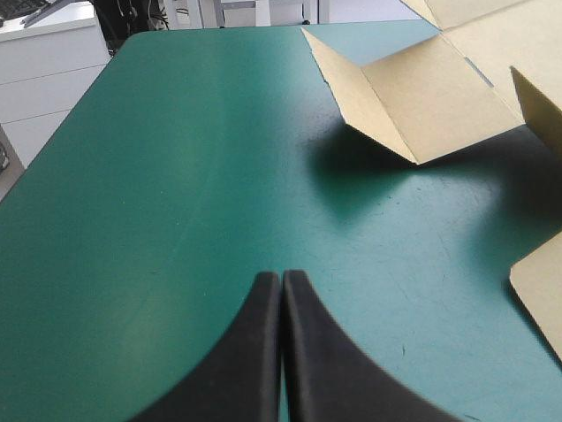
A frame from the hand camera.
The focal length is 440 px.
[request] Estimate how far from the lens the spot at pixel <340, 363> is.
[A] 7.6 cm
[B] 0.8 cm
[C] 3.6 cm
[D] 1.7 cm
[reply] [A]
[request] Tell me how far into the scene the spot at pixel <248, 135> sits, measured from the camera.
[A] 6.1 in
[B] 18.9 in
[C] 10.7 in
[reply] [B]
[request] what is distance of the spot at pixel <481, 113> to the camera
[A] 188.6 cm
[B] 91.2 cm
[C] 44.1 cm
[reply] [C]
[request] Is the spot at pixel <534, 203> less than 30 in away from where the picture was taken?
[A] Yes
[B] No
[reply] [A]
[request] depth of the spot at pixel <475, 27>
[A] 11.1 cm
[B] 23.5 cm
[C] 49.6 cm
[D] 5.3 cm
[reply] [C]
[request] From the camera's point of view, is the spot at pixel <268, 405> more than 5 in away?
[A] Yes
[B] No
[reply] [B]
